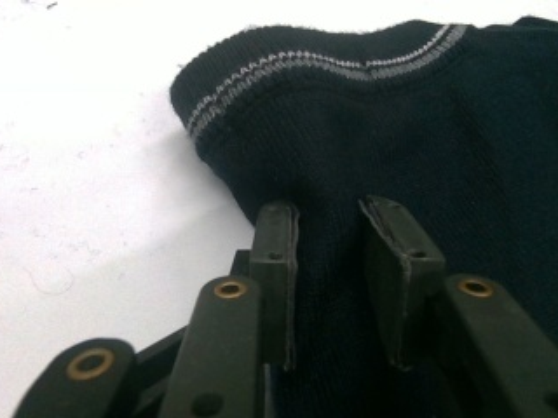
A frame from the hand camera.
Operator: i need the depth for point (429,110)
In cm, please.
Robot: roughly 11.1 centimetres
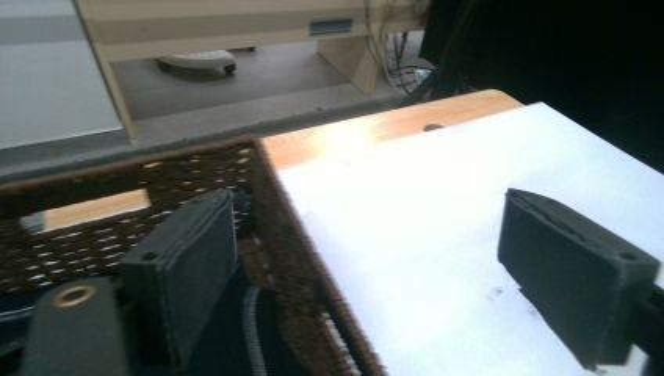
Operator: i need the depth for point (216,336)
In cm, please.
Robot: roughly 27.1 centimetres
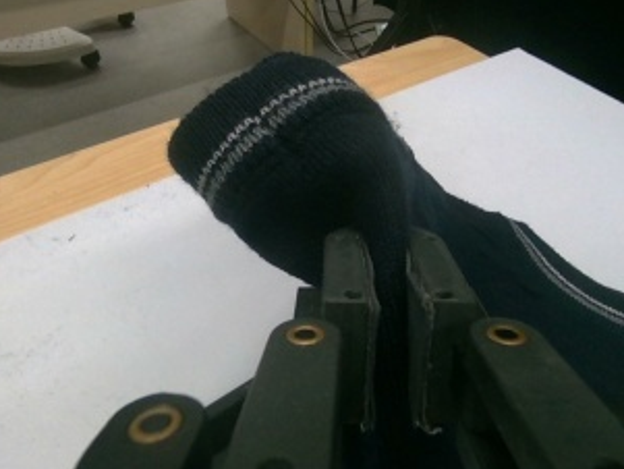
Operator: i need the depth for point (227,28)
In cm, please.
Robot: roughly 187.3 centimetres
